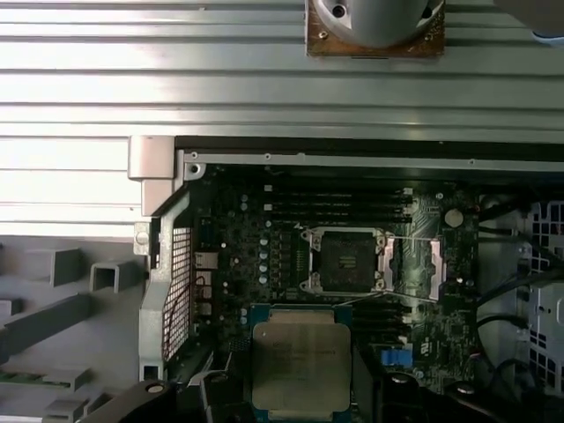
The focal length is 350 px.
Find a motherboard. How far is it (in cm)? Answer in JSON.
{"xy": [386, 248], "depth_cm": 37.4}
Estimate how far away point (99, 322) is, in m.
0.404
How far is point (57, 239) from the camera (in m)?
0.409
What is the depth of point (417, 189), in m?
0.381
